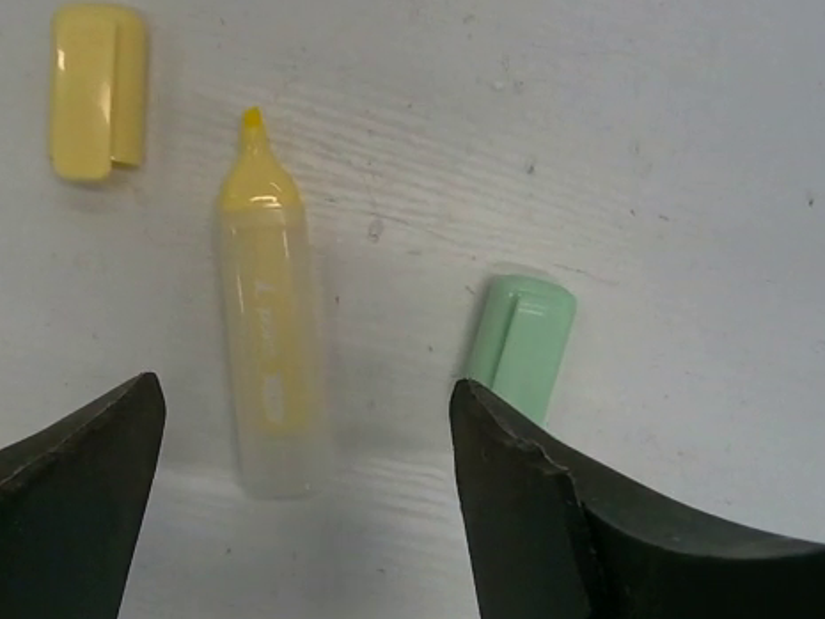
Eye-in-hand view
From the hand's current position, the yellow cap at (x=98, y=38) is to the left.
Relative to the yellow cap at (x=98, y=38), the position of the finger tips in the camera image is lower.
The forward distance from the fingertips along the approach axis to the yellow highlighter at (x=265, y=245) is 5.2 cm.
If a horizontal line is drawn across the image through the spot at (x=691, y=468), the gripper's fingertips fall above it.
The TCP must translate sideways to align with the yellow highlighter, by 1.3 cm to the left.
